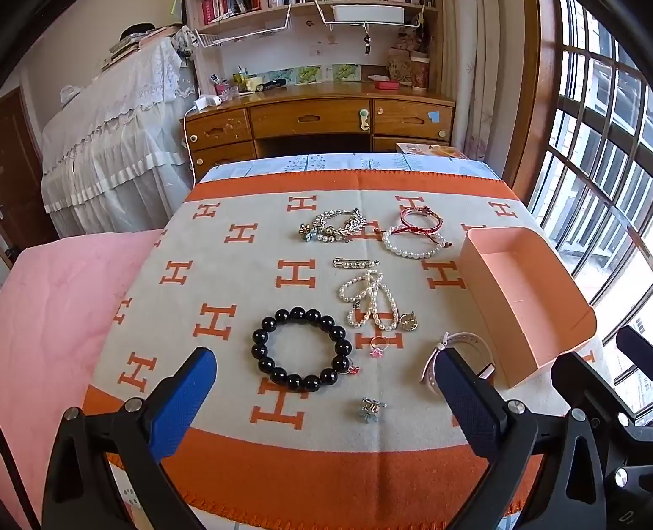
greater camera distance (the spot at (163, 275), the spot at (163, 392)):
The spot at (163, 275)
the spot at (309, 120) depth from viewpoint:
36.8 inches
the spot at (484, 309) distance to camera:
9.3 inches
depth at the spot at (373, 331):
9.6 inches
the spot at (476, 122) observed depth:
31.6 inches
